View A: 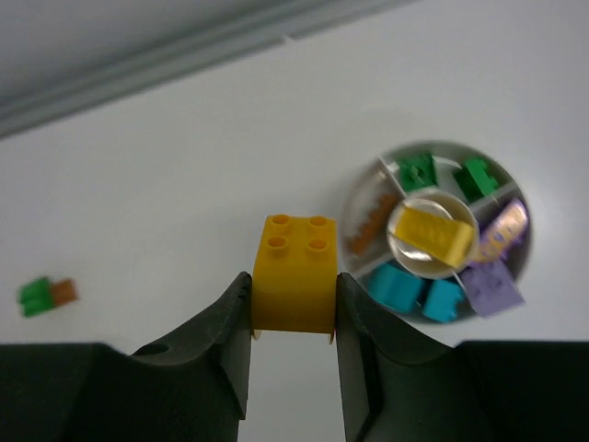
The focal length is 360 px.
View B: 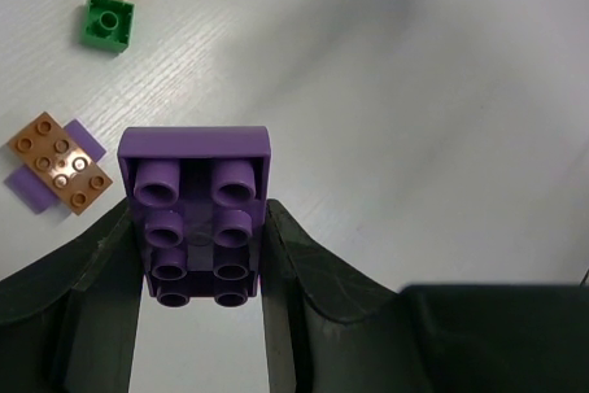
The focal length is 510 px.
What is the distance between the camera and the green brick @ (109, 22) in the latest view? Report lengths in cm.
35.7 centimetres
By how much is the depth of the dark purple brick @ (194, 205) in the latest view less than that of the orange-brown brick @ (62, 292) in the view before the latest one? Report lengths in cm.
36.4 centimetres
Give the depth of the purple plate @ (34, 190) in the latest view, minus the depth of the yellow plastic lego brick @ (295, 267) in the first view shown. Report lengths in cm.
18.8 centimetres
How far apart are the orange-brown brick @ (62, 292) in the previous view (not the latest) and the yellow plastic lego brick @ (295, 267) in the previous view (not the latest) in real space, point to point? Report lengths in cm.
46.8 centimetres
